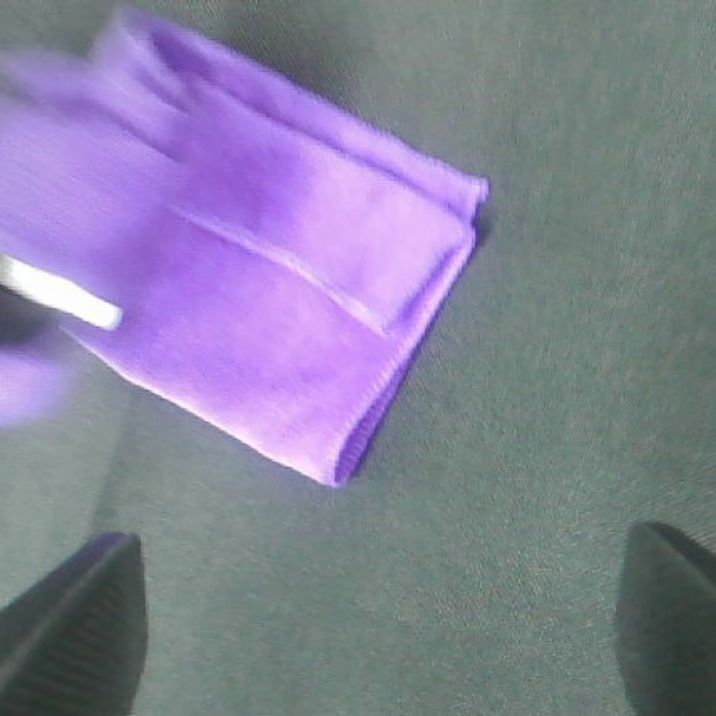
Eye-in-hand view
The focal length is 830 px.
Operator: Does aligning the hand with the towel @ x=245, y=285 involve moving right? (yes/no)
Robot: No.
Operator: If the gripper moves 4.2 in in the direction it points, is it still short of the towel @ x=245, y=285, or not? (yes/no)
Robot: Yes.
